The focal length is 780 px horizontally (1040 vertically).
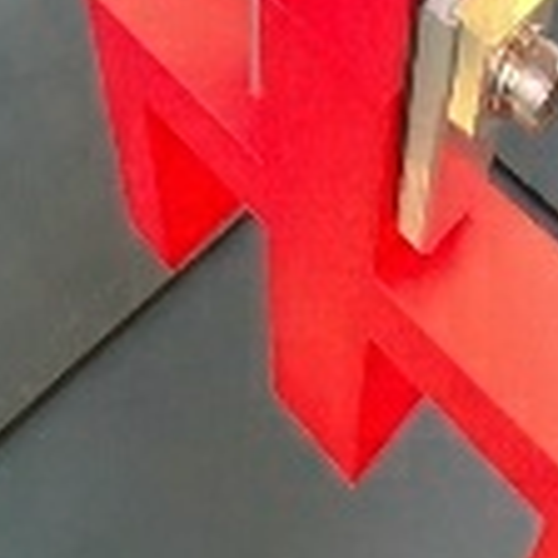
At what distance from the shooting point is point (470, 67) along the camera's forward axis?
0.12 m

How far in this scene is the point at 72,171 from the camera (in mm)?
429

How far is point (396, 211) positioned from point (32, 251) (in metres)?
0.31

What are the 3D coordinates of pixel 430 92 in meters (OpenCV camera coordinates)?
(0.024, -0.022, 0.122)

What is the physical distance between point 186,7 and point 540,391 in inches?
4.26

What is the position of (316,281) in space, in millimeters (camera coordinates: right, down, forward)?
(8, 0, 170)

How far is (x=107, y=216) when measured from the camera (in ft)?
1.44

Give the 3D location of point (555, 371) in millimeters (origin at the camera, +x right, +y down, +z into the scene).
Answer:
(51, 13, 141)

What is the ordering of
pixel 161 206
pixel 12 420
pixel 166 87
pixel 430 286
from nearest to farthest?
pixel 430 286 → pixel 166 87 → pixel 161 206 → pixel 12 420

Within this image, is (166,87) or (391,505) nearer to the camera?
(166,87)

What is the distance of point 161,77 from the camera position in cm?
18.5

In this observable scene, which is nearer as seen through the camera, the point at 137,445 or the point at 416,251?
the point at 416,251

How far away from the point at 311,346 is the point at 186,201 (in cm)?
6.5

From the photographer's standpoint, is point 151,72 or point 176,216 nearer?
point 151,72

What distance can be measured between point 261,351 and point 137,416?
0.242 feet

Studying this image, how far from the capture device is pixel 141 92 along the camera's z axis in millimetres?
198

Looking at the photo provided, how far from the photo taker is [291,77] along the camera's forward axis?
145 mm

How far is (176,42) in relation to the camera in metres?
0.18

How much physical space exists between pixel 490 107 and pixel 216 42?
0.08 meters

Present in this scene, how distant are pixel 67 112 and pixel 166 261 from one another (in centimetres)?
21.3

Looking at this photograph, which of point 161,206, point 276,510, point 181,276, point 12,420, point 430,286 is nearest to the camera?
point 430,286

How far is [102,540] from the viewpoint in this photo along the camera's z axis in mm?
392

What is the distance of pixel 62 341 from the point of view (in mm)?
429
